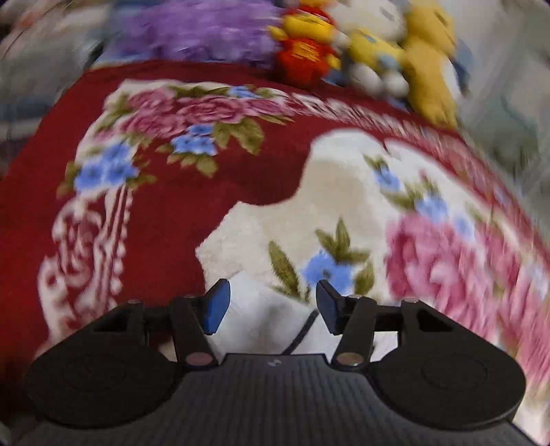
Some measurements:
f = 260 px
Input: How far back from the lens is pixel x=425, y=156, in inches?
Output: 22.5 inches
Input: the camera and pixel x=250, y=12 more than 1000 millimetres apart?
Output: No
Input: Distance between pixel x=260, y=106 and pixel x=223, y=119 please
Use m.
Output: 0.103 metres
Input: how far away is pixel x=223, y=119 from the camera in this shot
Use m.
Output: 0.414 metres
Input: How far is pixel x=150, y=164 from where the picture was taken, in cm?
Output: 29.8 centimetres
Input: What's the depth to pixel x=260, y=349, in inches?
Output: 7.3 inches
